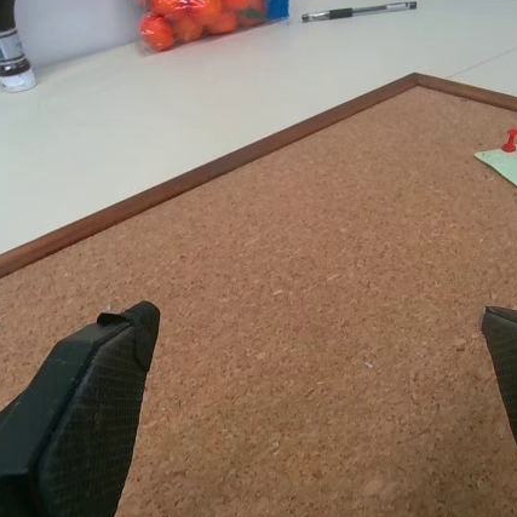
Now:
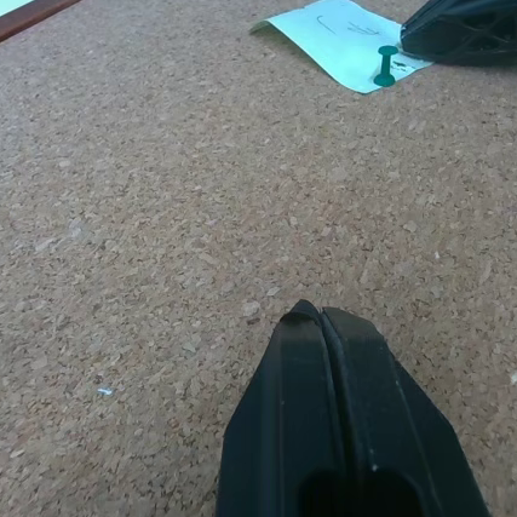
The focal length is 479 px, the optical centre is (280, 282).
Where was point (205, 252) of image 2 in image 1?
[432, 303]
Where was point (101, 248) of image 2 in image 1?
[366, 287]
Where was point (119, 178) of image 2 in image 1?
[378, 246]
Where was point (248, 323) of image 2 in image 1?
[457, 350]
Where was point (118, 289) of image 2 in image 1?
[377, 312]
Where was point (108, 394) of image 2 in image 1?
[370, 367]
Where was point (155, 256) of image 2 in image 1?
[401, 298]
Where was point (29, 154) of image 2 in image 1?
[321, 220]
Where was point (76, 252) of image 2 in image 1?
[352, 286]
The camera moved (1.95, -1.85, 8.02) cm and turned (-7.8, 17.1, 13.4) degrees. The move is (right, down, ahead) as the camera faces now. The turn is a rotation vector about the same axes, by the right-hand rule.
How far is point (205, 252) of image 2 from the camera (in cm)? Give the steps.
Same point in image 1: (432, 303)
Lens distortion: small
Without the rotation = (432, 303) rotated by (7.8, -17.1, -13.4) degrees = (279, 220)
Shift in x = 279 − 205 = 74 px
Pixels from centre = 279 − 280 = -1 px
Depth = (focal length × move right − pixels from centre × move ahead) ÷ shift = (479 × 1.95 − (-1) × 8.02) ÷ 74 = (934.05 − (-8.02)) ÷ 74 = 942.07 ÷ 74 = 12.7 cm
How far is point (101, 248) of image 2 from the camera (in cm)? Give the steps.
Same point in image 1: (366, 287)
Lens distortion: small
Without the rotation = (366, 287) rotated by (7.8, -17.1, -13.4) degrees = (214, 218)
Shift in x = 214 − 101 = 113 px
Pixels from centre = 214 − 280 = -66 px
Depth = (focal length × move right − pixels from centre × move ahead) ÷ shift = (479 × 1.95 − (-66) × 8.02) ÷ 113 = (934.05 − (-529.32)) ÷ 113 = 1463.37 ÷ 113 = 13.0 cm
